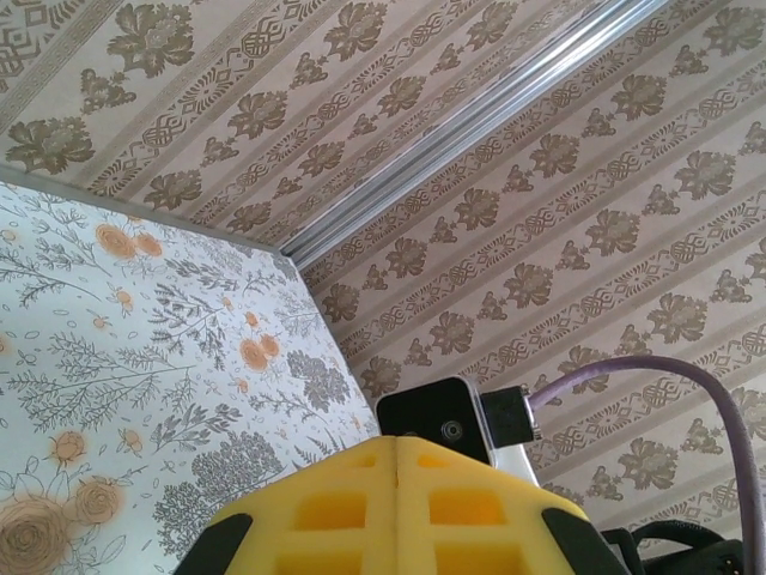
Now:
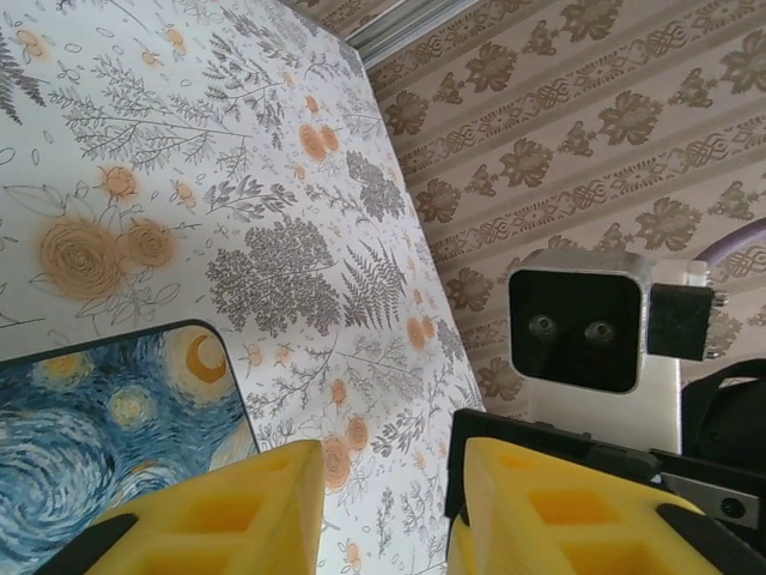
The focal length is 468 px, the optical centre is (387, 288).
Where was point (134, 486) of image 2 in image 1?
out of view
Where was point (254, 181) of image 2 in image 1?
[198, 408]
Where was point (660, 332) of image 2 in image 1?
moved
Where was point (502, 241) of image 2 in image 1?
hidden
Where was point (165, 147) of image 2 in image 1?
[113, 400]
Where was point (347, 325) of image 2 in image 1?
hidden
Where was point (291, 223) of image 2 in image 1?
[237, 439]
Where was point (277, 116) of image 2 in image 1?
[218, 340]
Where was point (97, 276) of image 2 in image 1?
[41, 551]
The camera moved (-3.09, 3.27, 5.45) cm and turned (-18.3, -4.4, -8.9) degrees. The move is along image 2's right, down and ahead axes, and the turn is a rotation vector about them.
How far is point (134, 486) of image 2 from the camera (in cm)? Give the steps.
Same point in image 1: out of view, so can't triangulate
Estimated depth ≈ 15.2 cm
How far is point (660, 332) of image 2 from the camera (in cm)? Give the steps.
Same point in image 1: it moved, so can't triangulate
Estimated depth ≈ 14.5 cm
